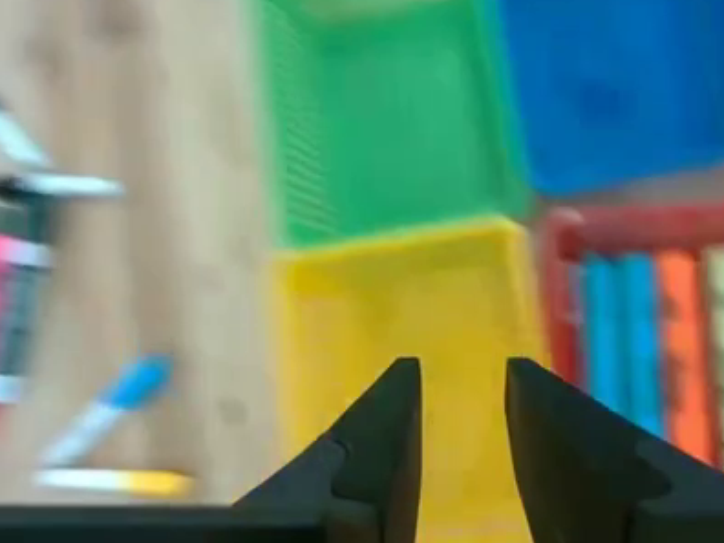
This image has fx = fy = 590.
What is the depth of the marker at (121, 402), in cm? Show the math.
Actual size ≈ 9.4 cm
Edge pixels: (52, 467), (169, 357)
Size in the image = √((169 − 52)² + (467 − 357)²) = 161 px
Depth = focal length × actual size ÷ size in the image = 590 × 9.4 ÷ 161 = 34.4 cm
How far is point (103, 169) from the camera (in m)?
0.353
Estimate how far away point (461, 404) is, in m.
0.307
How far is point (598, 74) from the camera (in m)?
0.316
